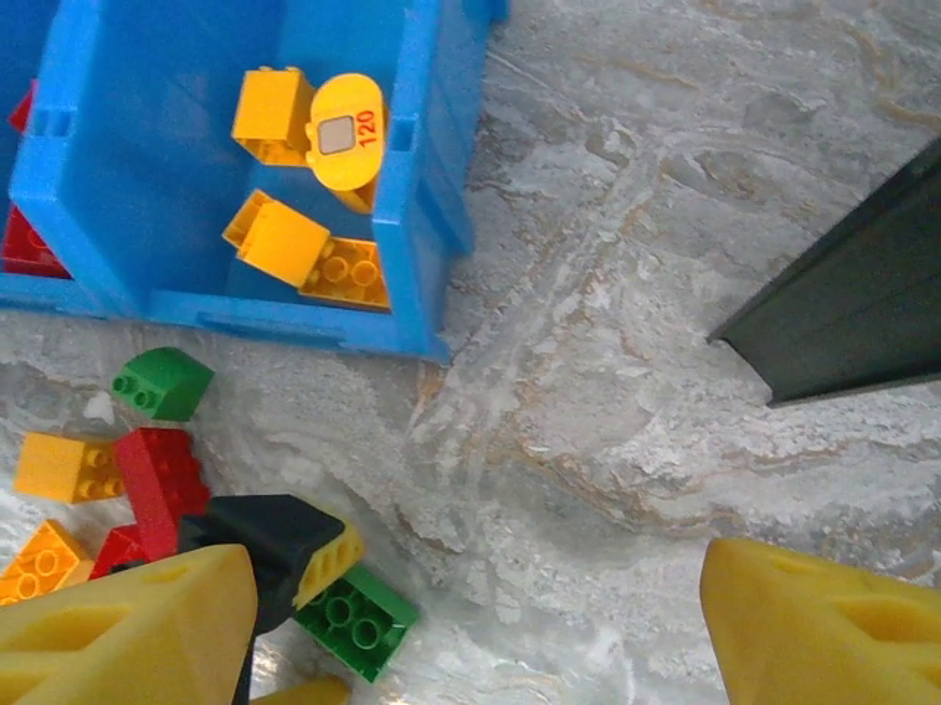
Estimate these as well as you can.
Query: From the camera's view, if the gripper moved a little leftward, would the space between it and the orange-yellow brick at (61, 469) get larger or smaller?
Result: Smaller
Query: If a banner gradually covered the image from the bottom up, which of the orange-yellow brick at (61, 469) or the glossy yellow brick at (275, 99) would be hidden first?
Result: The orange-yellow brick
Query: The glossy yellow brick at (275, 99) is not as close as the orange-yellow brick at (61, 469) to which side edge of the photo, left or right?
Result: Left
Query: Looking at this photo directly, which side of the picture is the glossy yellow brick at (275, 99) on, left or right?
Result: Left
